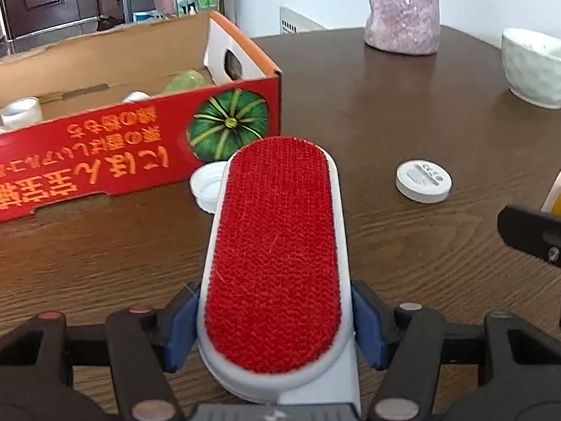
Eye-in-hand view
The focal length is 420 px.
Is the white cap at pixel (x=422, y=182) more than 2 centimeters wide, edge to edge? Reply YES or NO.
YES

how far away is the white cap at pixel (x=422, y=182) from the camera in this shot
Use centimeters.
About 27.8 centimeters

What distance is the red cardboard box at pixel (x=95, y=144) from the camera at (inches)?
About 9.9 inches

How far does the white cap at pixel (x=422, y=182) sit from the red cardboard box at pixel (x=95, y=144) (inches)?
About 8.8 inches

